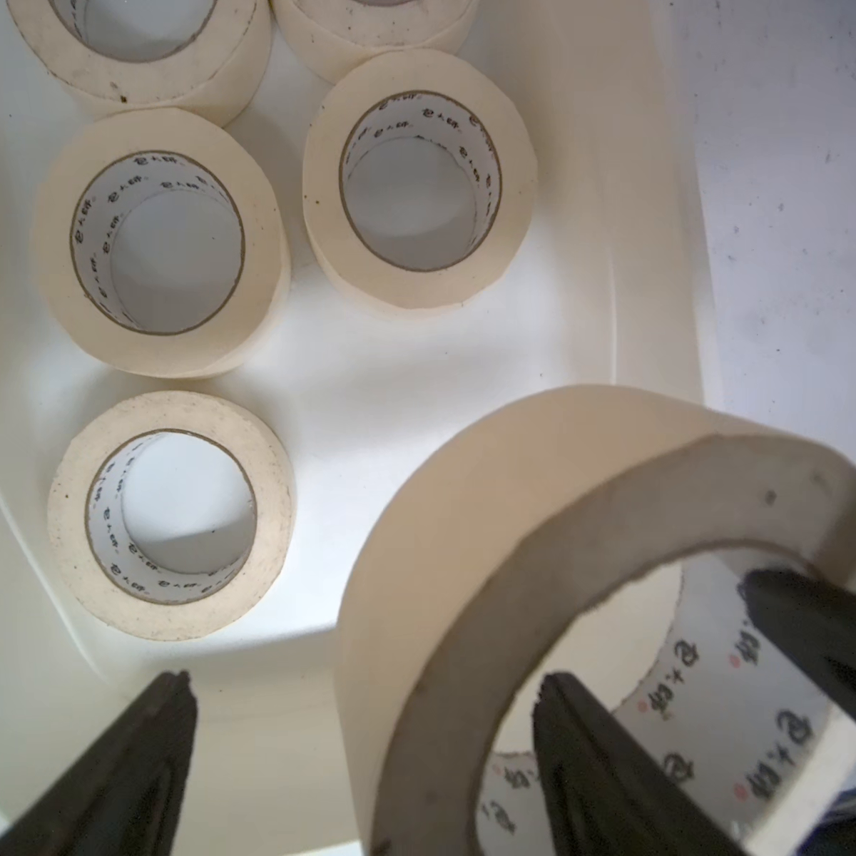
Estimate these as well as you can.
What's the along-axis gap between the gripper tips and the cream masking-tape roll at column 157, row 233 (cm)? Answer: 21.2 cm
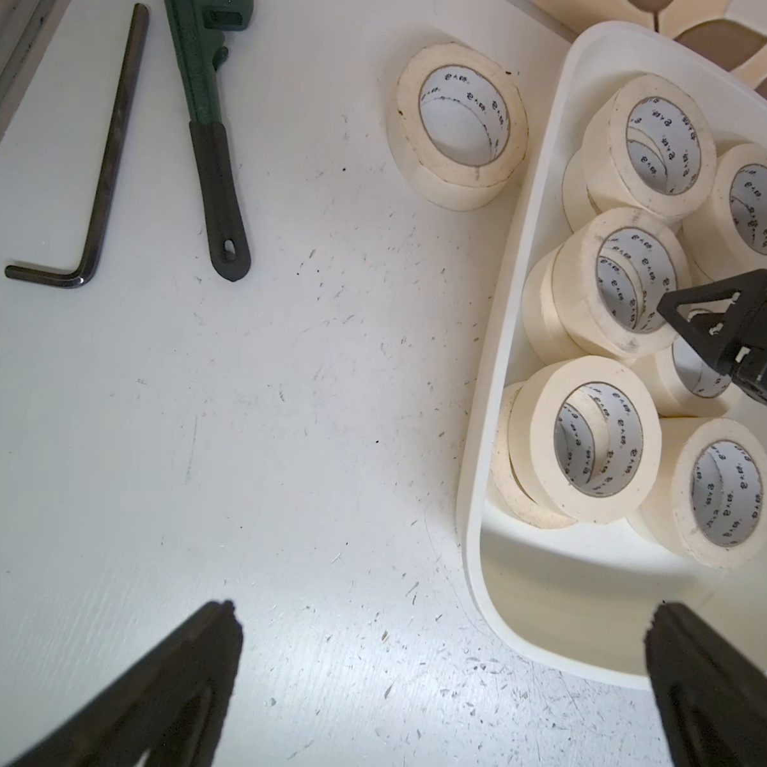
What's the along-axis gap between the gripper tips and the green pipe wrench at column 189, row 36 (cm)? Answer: 31.8 cm
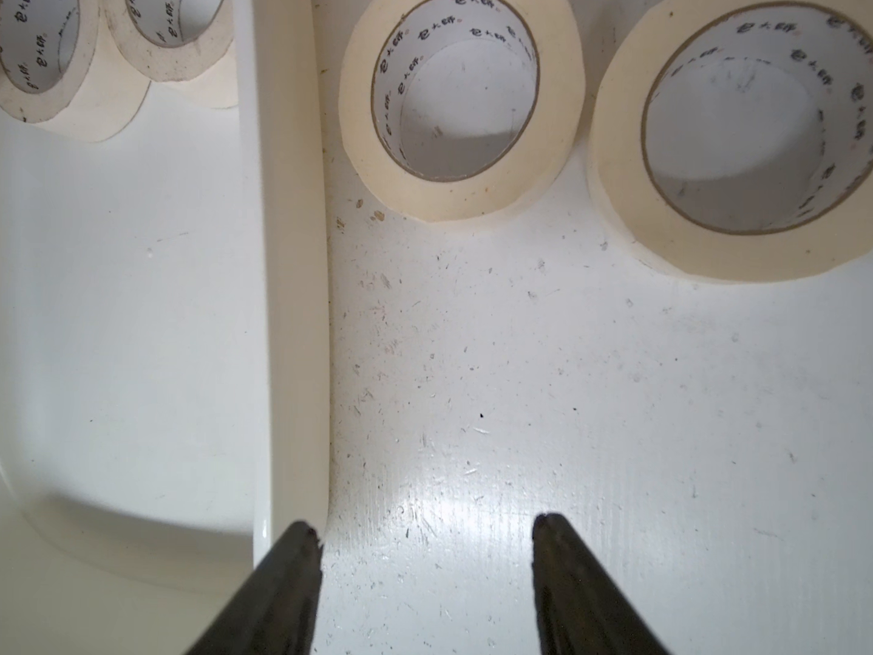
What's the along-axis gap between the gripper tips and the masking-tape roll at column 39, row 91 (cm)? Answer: 25.3 cm
